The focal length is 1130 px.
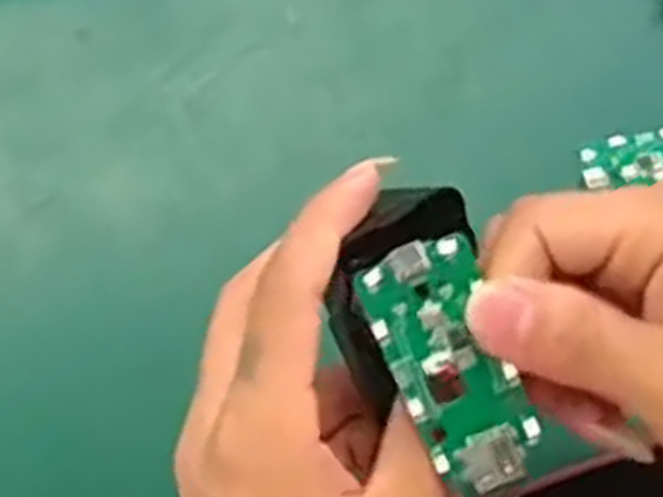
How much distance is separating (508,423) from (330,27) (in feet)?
0.734

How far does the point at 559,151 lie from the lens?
1.522ft

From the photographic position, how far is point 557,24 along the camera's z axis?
0.478 meters

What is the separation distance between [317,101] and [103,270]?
0.111m

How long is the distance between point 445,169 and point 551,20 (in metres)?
0.082

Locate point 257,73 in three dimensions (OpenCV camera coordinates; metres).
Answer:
(-0.030, -0.073, 0.461)

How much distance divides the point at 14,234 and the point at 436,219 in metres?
0.199

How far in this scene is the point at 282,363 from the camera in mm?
285

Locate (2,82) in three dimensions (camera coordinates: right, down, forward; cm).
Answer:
(-13.5, -6.9, 45.9)

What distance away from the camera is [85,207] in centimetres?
44.2

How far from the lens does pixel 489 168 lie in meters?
0.462

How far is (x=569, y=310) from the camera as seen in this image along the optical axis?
0.937ft

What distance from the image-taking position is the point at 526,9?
479 mm

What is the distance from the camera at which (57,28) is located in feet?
1.533

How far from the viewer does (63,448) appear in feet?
1.388

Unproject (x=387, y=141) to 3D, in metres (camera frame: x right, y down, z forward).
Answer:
(0.023, -0.044, 0.461)
